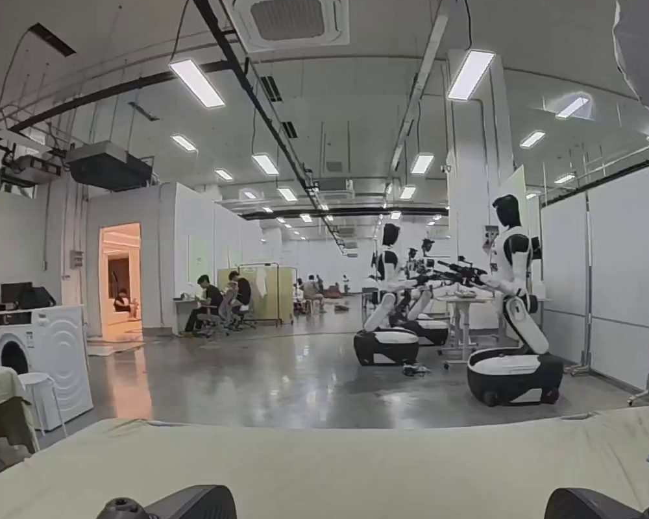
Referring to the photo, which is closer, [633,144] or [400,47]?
[400,47]

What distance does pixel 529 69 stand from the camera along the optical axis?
6.08 m

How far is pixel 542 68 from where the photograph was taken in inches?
232.22

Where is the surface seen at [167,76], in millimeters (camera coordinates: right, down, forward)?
(-2055, -2379, 4221)

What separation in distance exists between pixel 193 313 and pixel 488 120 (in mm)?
6574

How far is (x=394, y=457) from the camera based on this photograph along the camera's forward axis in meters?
0.80

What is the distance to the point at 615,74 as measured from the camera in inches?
206.10

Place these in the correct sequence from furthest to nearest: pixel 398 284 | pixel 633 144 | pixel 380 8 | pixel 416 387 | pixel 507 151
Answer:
1. pixel 633 144
2. pixel 507 151
3. pixel 380 8
4. pixel 398 284
5. pixel 416 387

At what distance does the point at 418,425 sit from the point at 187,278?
21.033 ft

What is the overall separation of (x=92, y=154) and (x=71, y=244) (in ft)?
6.96

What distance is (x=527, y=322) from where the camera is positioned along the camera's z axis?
237.8cm

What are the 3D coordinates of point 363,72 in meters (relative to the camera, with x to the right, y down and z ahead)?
(0.625, -3.722, 6.797)

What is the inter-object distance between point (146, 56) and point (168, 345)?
472.4 cm

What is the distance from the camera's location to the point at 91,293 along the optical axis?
7.06m

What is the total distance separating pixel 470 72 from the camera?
391.1 cm

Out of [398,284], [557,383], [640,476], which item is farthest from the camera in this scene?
[398,284]

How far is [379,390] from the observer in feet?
9.96

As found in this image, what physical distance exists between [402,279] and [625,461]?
339.2cm

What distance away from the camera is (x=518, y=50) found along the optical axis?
5522mm

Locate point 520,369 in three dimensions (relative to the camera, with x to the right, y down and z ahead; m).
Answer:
(1.345, 0.734, 2.204)

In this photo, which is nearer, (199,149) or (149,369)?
(149,369)

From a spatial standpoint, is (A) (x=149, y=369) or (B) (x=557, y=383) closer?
(B) (x=557, y=383)

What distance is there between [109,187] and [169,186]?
1.28 metres
